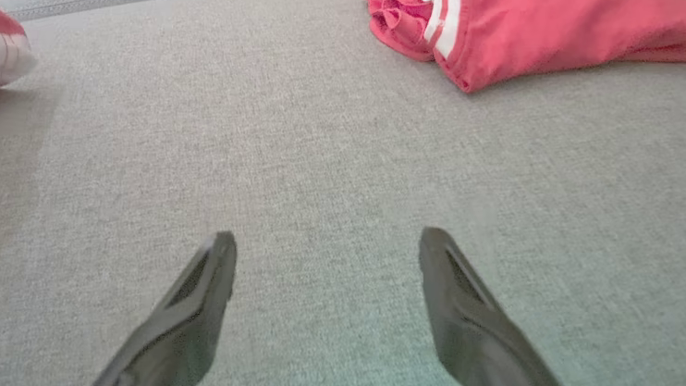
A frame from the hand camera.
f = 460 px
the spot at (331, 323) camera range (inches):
6.0
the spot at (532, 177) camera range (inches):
7.8
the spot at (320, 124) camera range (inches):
8.8
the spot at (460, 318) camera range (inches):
3.2
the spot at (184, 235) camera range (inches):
6.9
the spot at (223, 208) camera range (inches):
7.2
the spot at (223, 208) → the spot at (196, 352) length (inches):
4.2
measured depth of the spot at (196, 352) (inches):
3.2
